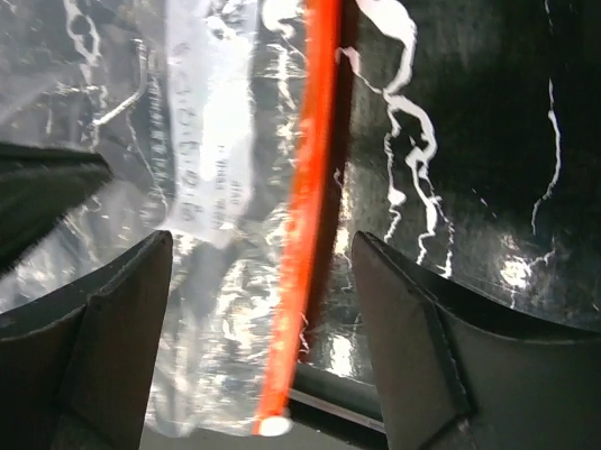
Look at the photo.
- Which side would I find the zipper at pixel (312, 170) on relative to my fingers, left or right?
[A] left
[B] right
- [B] right
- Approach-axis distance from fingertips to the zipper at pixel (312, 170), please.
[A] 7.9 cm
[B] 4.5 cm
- [B] 4.5 cm
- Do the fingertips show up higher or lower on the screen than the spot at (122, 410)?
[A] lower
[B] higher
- [B] higher
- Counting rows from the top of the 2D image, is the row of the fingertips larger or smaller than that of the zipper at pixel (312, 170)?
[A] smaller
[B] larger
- [B] larger
